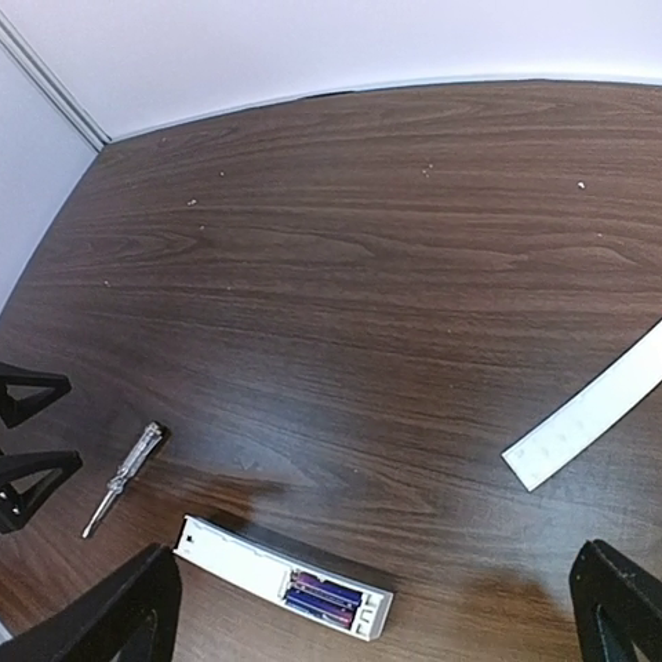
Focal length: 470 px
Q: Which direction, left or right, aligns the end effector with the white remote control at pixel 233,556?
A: left
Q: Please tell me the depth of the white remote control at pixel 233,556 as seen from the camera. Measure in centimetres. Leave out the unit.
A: 26.7
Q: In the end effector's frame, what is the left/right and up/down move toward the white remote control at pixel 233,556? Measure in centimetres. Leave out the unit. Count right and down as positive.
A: -8.9, 15.3
